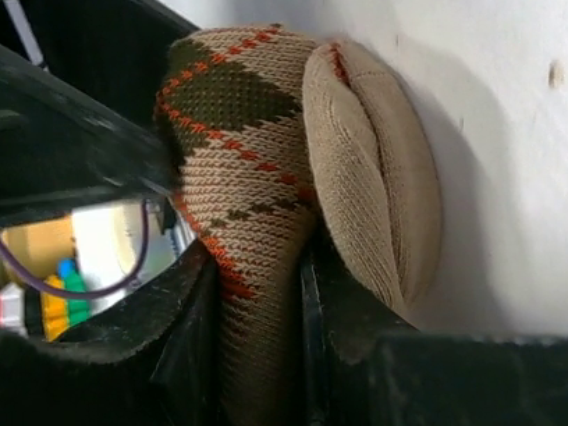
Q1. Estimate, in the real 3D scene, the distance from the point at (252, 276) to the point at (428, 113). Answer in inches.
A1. ~1.8 in.

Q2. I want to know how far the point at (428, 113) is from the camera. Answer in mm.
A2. ~106 mm.

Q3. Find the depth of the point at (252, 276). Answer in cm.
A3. ~10.7 cm.

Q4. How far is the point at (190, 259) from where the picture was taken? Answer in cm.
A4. ~11.1 cm.

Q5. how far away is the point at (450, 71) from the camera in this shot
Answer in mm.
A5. ~97 mm.

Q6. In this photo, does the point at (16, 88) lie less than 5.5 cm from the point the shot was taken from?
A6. No.

